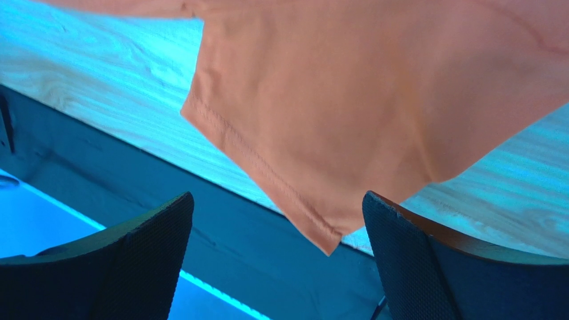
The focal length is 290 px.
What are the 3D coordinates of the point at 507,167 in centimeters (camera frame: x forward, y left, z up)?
(15.5, -12.4, -0.5)

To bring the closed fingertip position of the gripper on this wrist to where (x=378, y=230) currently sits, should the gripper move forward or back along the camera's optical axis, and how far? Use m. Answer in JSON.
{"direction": "back", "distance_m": 0.027}

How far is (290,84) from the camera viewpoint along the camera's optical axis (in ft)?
0.598

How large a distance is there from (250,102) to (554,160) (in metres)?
0.174

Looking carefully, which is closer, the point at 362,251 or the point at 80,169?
the point at 362,251

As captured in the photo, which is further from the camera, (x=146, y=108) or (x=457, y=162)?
(x=146, y=108)

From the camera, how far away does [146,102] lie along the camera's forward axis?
0.765 ft

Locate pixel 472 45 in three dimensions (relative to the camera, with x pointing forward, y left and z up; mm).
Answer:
(140, -95, 56)

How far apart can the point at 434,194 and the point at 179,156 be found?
194 mm

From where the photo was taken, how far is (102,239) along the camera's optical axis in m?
0.082

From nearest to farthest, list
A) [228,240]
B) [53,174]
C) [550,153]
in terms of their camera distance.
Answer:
[550,153] < [228,240] < [53,174]

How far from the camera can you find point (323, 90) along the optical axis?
176mm

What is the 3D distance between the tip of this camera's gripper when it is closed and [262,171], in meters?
0.069

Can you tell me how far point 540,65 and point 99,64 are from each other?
294 mm

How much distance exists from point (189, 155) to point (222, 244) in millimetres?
88

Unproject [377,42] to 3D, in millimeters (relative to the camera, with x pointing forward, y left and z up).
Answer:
(155, -52, 63)

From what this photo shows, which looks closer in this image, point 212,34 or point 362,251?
point 212,34

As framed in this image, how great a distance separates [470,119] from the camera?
0.152 m

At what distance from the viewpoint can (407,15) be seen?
0.475ft

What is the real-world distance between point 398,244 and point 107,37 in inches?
9.81

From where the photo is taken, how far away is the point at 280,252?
240mm

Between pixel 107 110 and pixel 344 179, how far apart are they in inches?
8.43

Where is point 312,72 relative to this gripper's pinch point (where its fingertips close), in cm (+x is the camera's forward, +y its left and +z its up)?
(2.5, -2.0, 7.0)

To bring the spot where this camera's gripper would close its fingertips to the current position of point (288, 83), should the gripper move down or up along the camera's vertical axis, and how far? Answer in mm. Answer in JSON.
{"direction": "up", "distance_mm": 65}

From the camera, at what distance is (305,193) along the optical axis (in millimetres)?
210

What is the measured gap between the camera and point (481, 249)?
69mm

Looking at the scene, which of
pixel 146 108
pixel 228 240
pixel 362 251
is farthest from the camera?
pixel 228 240
